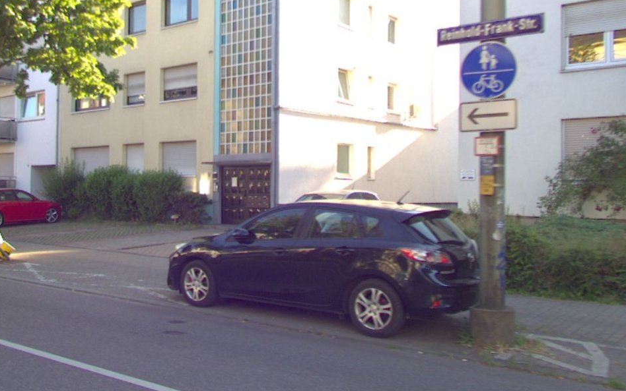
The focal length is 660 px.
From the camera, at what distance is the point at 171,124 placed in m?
23.8

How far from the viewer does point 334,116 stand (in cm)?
2409

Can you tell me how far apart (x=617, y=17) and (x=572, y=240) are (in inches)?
303

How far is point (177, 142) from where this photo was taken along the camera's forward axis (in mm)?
23752

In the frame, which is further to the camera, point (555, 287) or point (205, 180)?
point (205, 180)

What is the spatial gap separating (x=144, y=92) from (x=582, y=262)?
18.3m

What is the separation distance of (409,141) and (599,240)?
17543 millimetres

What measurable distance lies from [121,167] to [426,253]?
20.1 meters

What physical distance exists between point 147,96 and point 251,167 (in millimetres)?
5569

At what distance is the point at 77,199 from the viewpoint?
2527 cm

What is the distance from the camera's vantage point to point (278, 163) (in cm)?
2132

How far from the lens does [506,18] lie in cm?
1823

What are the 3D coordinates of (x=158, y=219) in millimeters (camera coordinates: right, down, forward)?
(-5489, 864, 22954)

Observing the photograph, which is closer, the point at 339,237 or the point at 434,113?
the point at 339,237

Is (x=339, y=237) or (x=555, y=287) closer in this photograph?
(x=339, y=237)

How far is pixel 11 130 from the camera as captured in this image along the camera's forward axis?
29.4 metres

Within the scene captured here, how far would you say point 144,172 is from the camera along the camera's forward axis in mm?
24519

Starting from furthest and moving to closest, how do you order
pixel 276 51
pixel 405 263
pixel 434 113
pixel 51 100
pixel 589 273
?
pixel 434 113, pixel 51 100, pixel 276 51, pixel 589 273, pixel 405 263

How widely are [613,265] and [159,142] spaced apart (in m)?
17.3

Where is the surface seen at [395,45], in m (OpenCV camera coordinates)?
(3.43, -6.21, 28.85)

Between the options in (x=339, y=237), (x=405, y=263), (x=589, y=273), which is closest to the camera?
(x=405, y=263)

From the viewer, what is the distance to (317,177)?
23.2m

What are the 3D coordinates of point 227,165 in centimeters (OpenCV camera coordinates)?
(-295, -100, 2241)
